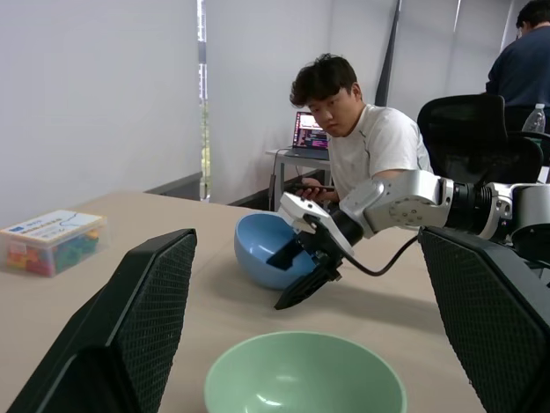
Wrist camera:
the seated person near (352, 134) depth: 41in
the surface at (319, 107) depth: 40in
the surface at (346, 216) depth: 16in
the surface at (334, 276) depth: 16in
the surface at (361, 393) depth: 11in
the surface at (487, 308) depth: 3in
